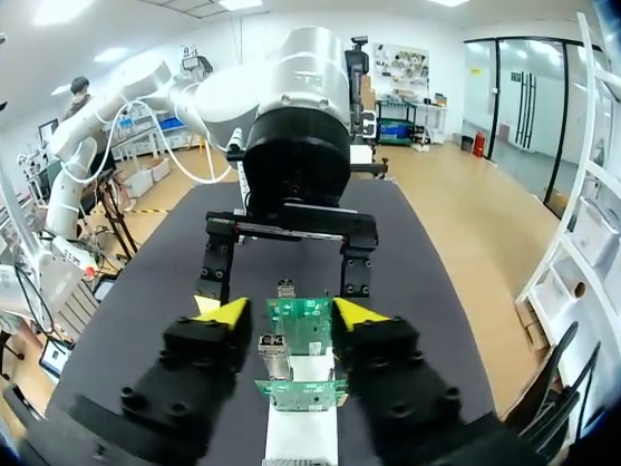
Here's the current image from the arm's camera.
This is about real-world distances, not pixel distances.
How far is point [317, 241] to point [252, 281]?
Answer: Roughly 15.9 centimetres.
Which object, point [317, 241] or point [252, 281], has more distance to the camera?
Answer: Point [317, 241] is further.
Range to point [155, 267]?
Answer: Around 42.7 centimetres.
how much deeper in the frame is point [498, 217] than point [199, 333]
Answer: About 168.0 centimetres further away.
